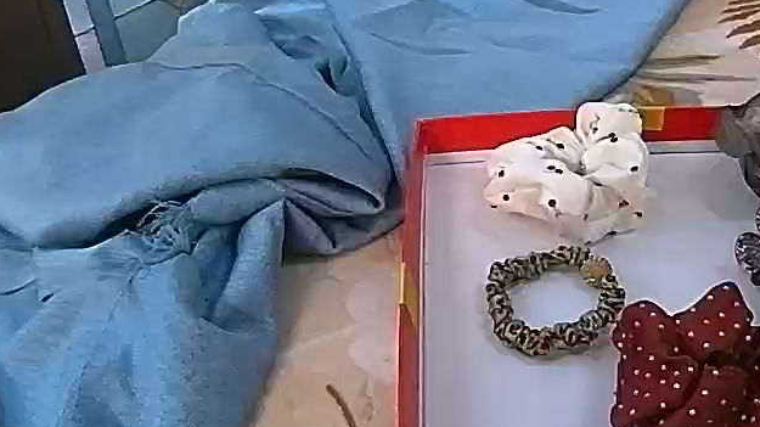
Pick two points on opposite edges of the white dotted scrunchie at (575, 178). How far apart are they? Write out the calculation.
Actual span ~ 7.5 cm
Edge pixels: (487, 167), (645, 174)
Span in pixels = sqrt((645 - 487)**2 + (174 - 167)**2) = 158 px
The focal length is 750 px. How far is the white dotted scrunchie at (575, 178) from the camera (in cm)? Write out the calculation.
Depth = focal length * actual span / span in pixels = 750 * 7.5 / 158 = 35.6 cm
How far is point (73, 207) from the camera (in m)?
0.36
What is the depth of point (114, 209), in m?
0.34
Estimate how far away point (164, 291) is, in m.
0.29
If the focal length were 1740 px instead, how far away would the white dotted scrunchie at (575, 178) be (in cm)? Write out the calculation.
Depth = focal length * actual span / span in pixels = 1740 * 7.5 / 158 = 82.6 cm
